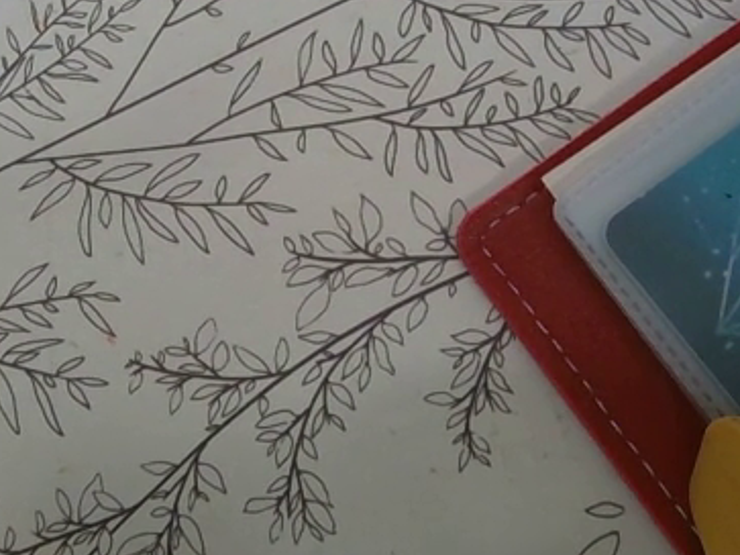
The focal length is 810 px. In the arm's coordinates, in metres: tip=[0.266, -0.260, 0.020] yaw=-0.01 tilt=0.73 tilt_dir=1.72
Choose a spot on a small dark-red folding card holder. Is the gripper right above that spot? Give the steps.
Small dark-red folding card holder: at (551, 298)
Where the gripper would land: (319, 455)
Gap right in the picture ≈ 0.031 m
Gap up in the picture ≈ 0.019 m
Picture right, in the arm's axes = (cos(yaw), sin(yaw)) = (cos(-0.01), sin(-0.01)) = (1.000, -0.010)
Picture up, in the arm's axes = (-sin(yaw), cos(yaw)) = (0.010, 1.000)
Move = gap right * picture right + gap up * picture up = 0.031 * (1.000, -0.010) + 0.019 * (0.010, 1.000) = (0.031, 0.019) m
Goal = tip + move = (0.266, -0.260) + (0.031, 0.019) = (0.297, -0.241) m
Length of the move = sqrt(0.031^2 + 0.019^2) = 0.036 m
Lined up (within 0.02 m)? 0.036 >= 0.02, so no
